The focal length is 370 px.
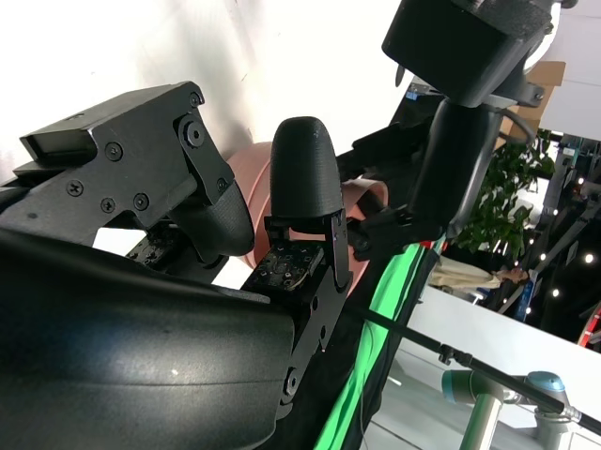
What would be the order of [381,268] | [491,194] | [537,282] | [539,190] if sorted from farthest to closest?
[537,282] > [539,190] > [491,194] > [381,268]

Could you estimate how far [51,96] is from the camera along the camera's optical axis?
0.188 m

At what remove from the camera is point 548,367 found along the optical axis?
1.629m

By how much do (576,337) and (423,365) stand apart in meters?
3.580

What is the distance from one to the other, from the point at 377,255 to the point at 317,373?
2.461 feet

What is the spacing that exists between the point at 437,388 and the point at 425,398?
68 millimetres

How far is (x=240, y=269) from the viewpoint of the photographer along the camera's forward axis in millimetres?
409

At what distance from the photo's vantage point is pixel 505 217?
3344 mm

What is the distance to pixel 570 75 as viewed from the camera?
1.899 m

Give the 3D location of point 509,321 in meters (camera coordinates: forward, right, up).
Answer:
(1.751, 0.984, -0.447)

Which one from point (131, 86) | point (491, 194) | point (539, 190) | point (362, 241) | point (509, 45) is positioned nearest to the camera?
point (509, 45)

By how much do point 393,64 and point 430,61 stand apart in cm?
58.6

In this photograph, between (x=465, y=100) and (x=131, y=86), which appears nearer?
(x=465, y=100)

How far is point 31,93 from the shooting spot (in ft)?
0.588

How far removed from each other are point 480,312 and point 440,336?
22.9 cm

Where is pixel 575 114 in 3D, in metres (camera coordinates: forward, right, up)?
(2.023, 1.505, 0.624)

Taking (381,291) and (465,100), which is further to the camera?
(381,291)

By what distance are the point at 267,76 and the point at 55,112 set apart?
21.1cm

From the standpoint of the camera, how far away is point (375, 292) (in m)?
0.958

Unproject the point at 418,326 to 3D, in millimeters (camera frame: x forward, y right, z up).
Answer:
(1807, 564, -486)

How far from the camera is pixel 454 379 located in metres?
1.381

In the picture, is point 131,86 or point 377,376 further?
point 377,376

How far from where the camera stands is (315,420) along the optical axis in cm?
89.3
